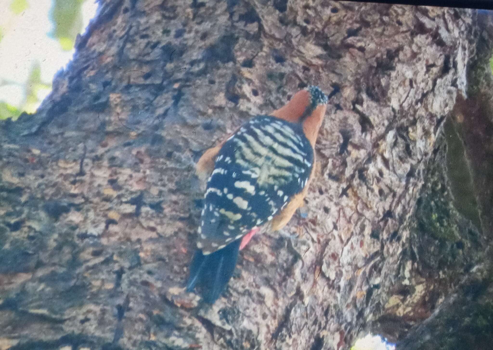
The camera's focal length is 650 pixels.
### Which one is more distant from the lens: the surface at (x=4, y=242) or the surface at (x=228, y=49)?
the surface at (x=228, y=49)

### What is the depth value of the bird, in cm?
45.7cm

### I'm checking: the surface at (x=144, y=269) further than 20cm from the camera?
yes

